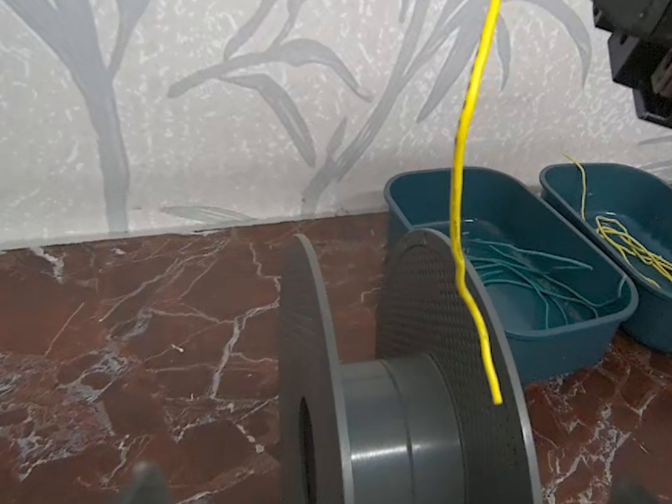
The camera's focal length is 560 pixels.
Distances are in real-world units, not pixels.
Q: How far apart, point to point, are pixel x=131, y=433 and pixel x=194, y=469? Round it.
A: 2 inches
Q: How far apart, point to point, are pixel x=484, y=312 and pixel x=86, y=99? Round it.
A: 18 inches
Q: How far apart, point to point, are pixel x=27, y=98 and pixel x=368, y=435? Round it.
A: 18 inches
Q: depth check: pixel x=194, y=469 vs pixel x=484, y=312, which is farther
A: Pixel x=194, y=469
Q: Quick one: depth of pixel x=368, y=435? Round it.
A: 10 inches
